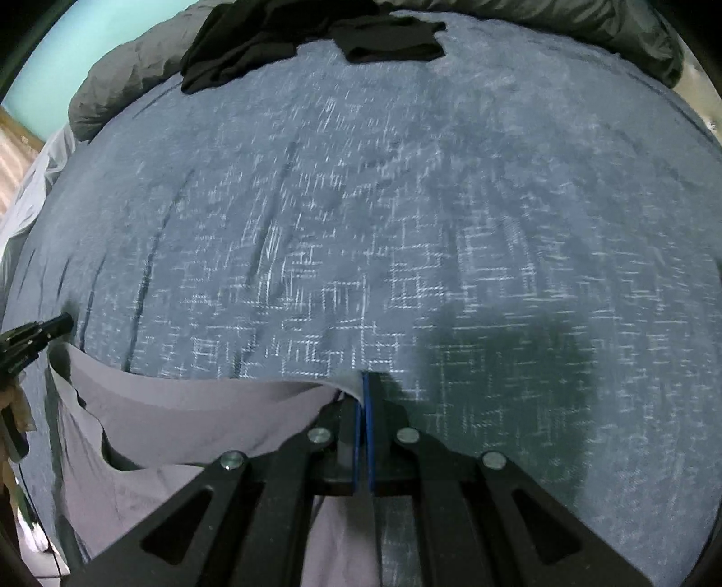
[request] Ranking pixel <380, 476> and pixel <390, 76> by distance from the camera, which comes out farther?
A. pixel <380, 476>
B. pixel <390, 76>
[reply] B.
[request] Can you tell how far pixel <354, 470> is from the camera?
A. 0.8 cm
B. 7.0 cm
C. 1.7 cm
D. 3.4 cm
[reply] B.
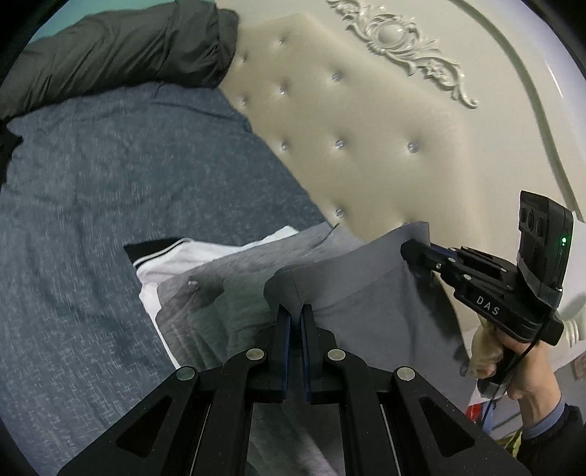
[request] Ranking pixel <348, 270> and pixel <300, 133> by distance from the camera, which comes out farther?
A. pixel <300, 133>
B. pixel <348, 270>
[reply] A.
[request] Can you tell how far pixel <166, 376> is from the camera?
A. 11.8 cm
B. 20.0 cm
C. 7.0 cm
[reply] B.
